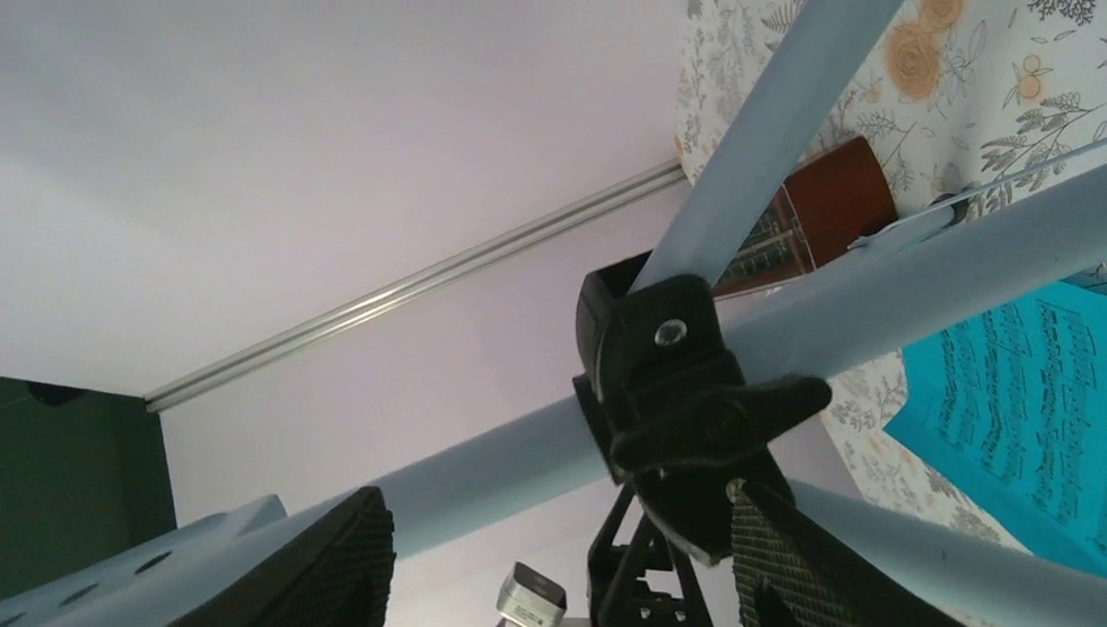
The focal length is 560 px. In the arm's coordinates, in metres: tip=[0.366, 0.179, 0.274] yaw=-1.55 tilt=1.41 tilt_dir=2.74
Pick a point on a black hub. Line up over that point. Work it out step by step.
Black hub: pixel (666, 393)
Where the gripper would land: (731, 453)
Error right in the picture ≈ -0.012 m
Error up in the picture ≈ -0.011 m, ignoring height (the point only appears above the landing spot because of the viewpoint)
Picture right, in the arm's axes = (cos(yaw), sin(yaw)) = (cos(-1.55), sin(-1.55)) = (0.021, -1.000)
Picture up, in the arm's axes = (-sin(yaw), cos(yaw)) = (1.000, 0.021)
Move = error right · picture right + error up · picture up = -0.012 · (0.021, -1.000) + (-0.011) · (1.000, 0.021) = (-0.011, 0.012) m
New position = tip + move = (0.366, 0.179) + (-0.011, 0.012) = (0.355, 0.191) m
Length of the move = √((-0.011)² + 0.012²) = 0.016 m
Already lined up (within 0.02 m)? 0.016 < 0.02, so yes
